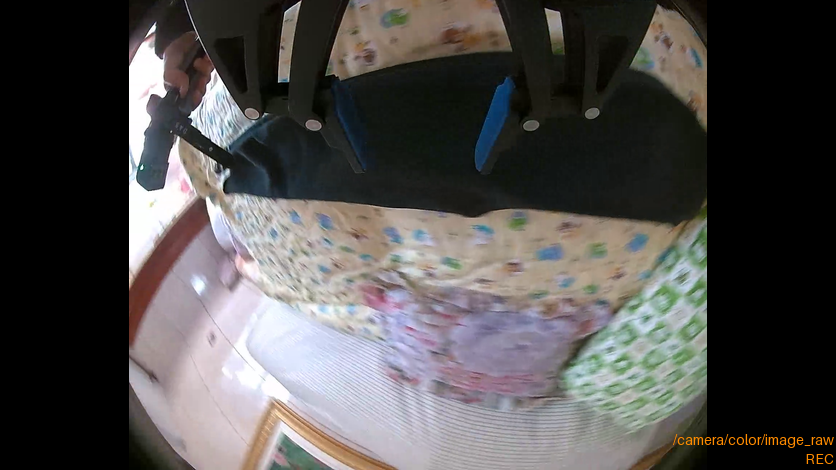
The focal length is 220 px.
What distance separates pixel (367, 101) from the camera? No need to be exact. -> 18 cm
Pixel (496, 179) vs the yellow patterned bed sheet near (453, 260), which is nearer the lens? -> pixel (496, 179)
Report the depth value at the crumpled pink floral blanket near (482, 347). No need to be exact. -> 33 cm
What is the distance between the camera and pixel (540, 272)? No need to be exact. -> 27 cm
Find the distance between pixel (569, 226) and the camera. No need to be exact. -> 21 cm
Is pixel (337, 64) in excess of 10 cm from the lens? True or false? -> true
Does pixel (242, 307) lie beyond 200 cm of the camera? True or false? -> false
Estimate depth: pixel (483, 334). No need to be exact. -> 33 cm
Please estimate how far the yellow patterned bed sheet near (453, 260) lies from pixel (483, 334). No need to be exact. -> 15 cm
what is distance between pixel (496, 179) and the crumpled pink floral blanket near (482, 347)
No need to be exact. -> 29 cm
